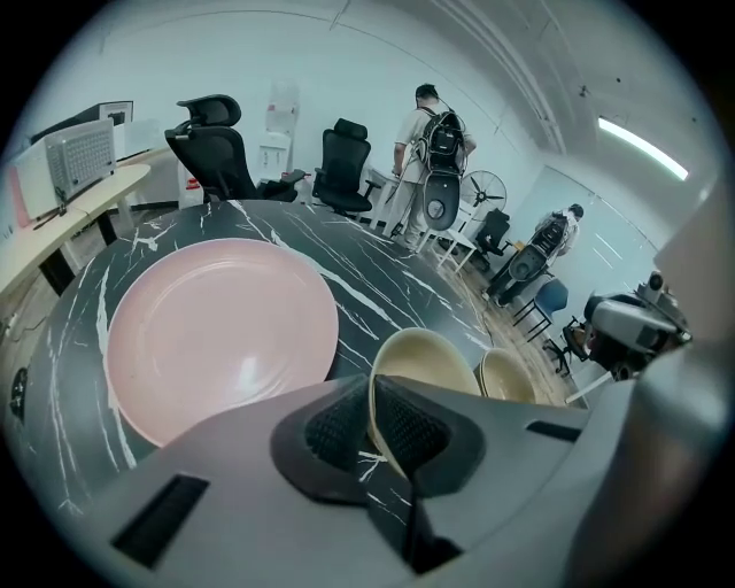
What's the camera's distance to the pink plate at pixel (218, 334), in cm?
14.3 centimeters, roughly.
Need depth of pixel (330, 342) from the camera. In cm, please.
15.8 centimeters.
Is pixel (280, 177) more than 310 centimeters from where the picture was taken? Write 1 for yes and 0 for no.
0
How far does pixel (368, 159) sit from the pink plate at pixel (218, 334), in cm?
Best guess: 211.9 centimeters.
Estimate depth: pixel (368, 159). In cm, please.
About 161.7 centimeters.
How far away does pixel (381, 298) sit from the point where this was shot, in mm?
The depth is 275 millimeters.
